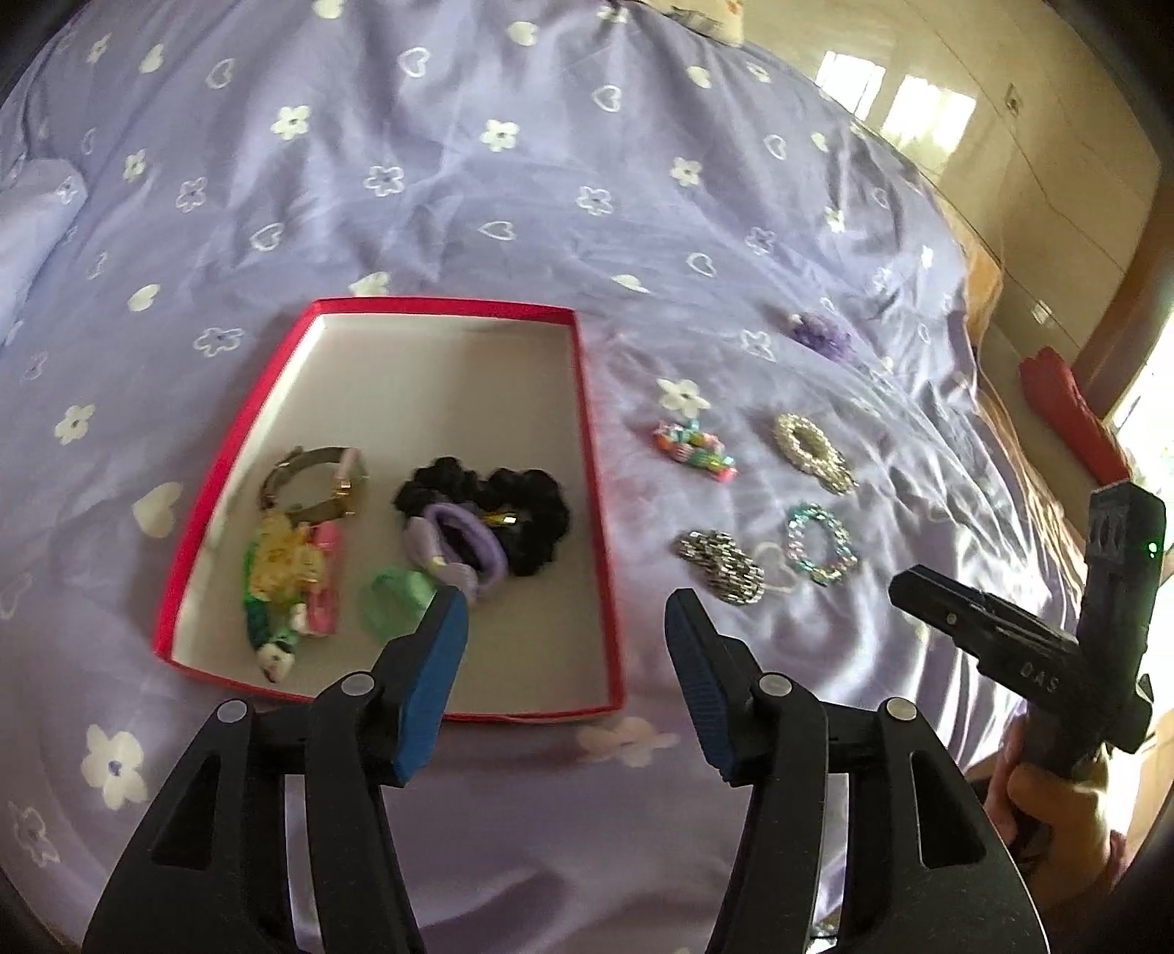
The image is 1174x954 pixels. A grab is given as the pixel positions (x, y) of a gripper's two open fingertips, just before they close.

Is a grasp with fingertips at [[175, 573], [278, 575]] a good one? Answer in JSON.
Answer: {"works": false, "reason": "finger_hits_object"}

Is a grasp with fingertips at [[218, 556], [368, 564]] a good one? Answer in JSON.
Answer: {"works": true}

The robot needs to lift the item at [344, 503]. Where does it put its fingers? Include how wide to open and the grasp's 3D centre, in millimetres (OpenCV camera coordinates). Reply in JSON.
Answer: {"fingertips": [[233, 552], [349, 567]], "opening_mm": 67, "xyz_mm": [-135, 37, 187]}

